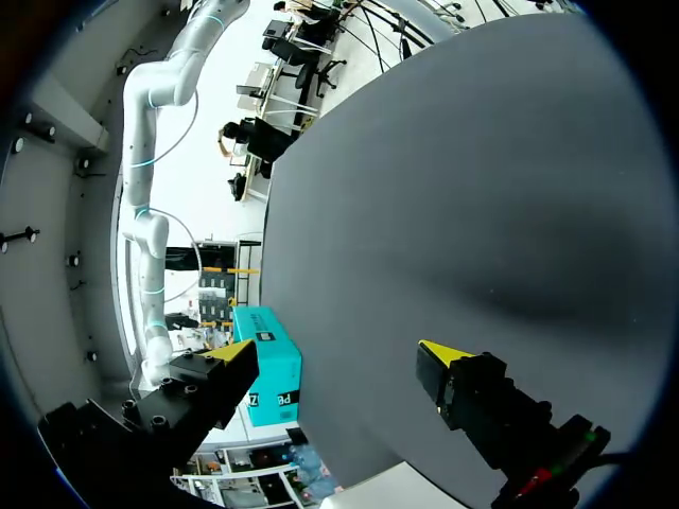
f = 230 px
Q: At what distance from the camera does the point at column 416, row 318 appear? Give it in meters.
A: 0.27 m.
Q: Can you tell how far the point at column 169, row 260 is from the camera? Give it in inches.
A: 73 in.
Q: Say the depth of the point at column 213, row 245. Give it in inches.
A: 101 in.
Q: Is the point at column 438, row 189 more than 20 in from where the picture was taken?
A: No.
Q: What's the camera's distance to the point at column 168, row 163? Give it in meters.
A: 2.34 m.
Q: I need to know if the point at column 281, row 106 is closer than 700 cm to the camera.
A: Yes.
